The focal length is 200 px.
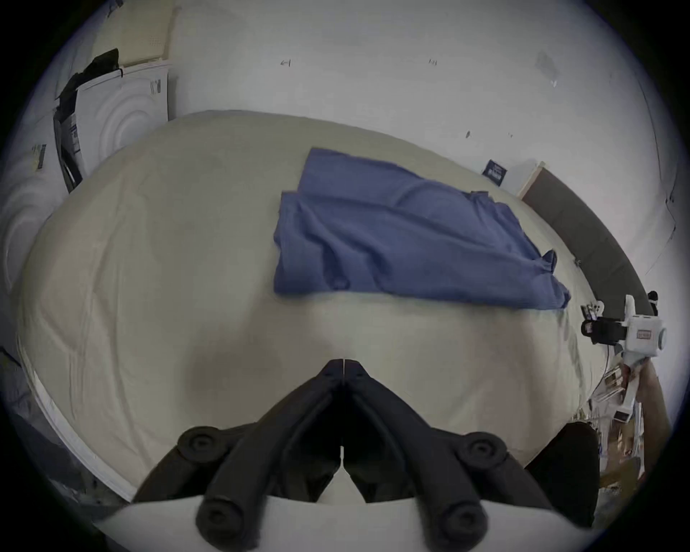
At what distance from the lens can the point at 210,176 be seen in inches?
9.96

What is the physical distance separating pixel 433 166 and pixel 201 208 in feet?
2.27

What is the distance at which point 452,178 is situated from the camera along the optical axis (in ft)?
1.87

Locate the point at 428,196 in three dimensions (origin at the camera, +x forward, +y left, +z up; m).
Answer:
(0.360, -0.164, 0.158)

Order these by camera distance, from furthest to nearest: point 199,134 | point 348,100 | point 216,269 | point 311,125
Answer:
1. point 348,100
2. point 311,125
3. point 199,134
4. point 216,269

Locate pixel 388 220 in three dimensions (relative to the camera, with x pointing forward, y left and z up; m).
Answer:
(0.265, -0.058, 0.076)

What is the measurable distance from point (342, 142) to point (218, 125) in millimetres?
429

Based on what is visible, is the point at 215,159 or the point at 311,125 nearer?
the point at 215,159

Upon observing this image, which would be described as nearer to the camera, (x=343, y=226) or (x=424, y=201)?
(x=343, y=226)

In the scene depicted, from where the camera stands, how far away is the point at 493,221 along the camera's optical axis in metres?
0.40

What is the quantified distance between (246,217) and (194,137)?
0.44 meters

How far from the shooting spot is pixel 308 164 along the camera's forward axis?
325mm

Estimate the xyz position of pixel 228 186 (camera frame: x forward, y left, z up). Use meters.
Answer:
(0.245, 0.169, 0.131)

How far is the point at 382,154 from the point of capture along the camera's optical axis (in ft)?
1.63

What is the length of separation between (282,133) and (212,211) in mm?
391

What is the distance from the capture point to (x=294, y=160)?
338mm

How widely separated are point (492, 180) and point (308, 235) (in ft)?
4.49

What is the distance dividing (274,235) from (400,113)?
982mm

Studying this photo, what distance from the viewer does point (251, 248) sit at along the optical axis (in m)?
0.19

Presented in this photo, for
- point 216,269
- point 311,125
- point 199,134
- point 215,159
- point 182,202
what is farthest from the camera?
point 311,125

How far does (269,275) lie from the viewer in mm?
186

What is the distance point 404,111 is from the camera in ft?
2.44

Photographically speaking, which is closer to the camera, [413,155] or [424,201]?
[424,201]
